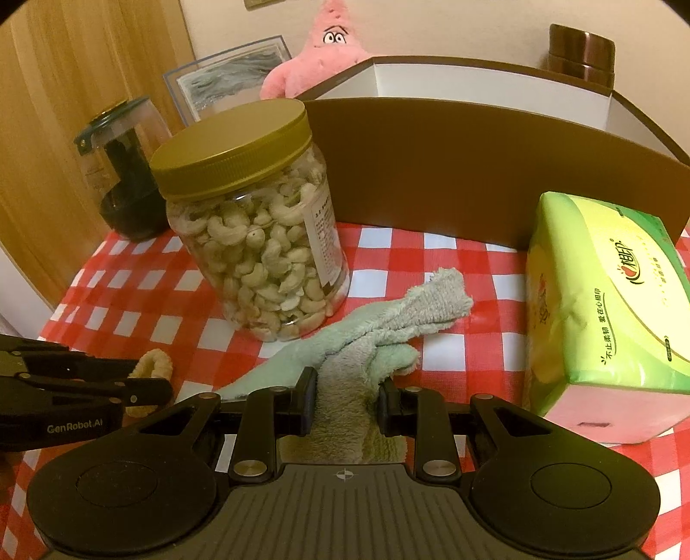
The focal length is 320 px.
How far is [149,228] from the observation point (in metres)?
0.331

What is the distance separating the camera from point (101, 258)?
0.340 metres

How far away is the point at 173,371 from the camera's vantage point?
0.720ft

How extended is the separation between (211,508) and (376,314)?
0.100 meters

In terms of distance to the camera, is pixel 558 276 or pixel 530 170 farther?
pixel 530 170

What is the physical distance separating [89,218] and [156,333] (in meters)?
0.266

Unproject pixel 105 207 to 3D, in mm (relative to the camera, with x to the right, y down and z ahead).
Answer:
(-273, -105, 289)

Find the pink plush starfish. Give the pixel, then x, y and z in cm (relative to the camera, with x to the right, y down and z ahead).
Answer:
(319,60), at (-3.3, -33.7, 36.9)

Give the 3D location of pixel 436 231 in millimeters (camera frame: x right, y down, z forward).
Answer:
(81, -57, 268)

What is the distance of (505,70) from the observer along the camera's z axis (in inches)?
11.92

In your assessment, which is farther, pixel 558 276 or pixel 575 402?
pixel 558 276

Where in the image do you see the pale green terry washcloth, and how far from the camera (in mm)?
(388, 328), 130 mm

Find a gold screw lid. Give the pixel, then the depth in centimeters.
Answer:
[233,147], 12.5 centimeters

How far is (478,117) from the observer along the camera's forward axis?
0.174 metres

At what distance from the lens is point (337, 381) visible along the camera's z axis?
0.119 meters

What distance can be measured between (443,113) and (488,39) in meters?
0.407

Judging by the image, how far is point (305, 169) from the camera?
6.31 inches

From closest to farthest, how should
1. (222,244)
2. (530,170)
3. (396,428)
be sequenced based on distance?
(396,428) < (222,244) < (530,170)

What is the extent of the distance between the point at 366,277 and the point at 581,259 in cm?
15.9

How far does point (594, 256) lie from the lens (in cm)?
12.2

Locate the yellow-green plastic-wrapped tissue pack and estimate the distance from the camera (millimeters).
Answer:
[604, 310], 103 millimeters
